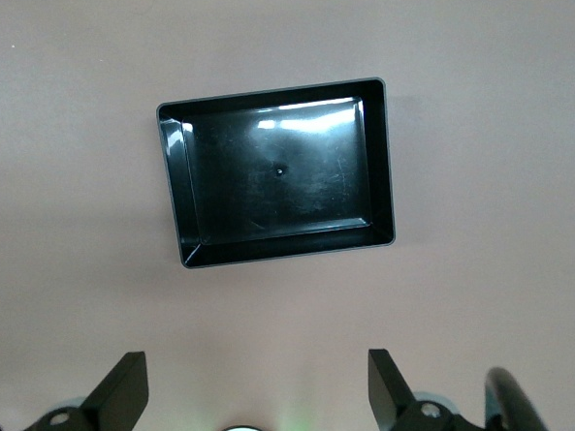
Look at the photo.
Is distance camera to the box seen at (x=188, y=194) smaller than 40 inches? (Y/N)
Y
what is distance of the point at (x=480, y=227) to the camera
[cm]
66.1 centimeters
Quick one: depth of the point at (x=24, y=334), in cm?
68.9 centimeters
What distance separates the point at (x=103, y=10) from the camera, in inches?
23.5 inches
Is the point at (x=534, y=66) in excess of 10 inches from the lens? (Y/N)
Y
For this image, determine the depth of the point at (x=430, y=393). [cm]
71.9 centimeters
